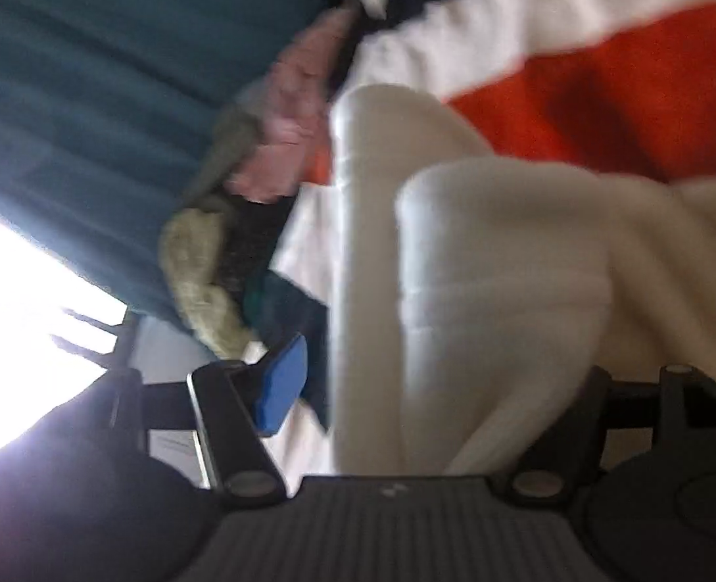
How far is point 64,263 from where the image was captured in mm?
1517

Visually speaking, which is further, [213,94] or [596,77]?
[213,94]

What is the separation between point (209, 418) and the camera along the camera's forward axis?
0.08 metres

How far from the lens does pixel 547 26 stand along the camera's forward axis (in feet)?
0.80

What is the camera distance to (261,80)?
1605 mm

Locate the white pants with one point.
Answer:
(454, 293)

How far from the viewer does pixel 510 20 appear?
285 mm

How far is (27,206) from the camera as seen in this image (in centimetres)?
146.9

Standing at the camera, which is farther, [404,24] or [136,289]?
[136,289]

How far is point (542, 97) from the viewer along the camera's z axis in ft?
0.76

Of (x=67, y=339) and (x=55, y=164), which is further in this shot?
(x=67, y=339)

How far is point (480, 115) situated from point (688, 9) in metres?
0.17

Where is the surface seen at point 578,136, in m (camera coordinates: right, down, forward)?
(0.101, -0.069, 0.199)

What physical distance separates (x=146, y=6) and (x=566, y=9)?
186.3 centimetres

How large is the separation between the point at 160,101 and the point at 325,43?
74.1 cm

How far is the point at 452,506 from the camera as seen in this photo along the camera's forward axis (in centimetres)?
5.6

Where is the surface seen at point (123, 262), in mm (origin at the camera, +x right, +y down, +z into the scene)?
(-821, -81, 1568)

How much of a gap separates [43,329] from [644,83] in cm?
211.7
